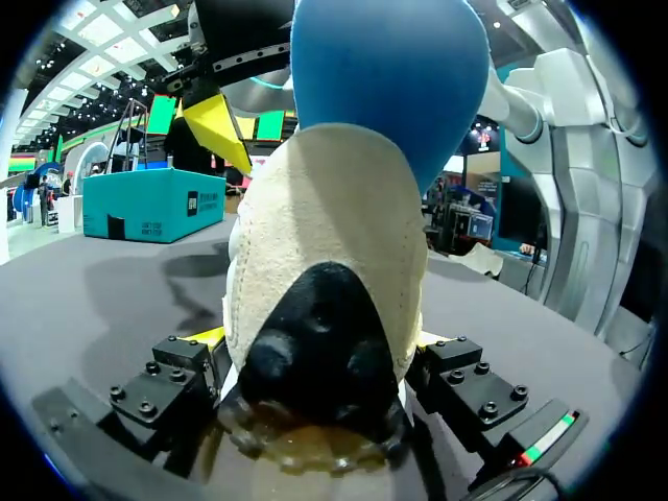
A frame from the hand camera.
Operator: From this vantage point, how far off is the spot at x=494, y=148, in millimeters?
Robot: 3628 millimeters.
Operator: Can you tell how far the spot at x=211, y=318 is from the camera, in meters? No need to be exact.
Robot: 0.15 meters.
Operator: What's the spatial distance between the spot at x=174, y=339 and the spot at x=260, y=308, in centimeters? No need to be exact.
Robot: 5 centimeters.
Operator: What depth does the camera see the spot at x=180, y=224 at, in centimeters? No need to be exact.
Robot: 37 centimeters.
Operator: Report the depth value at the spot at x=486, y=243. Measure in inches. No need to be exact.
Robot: 134 inches.
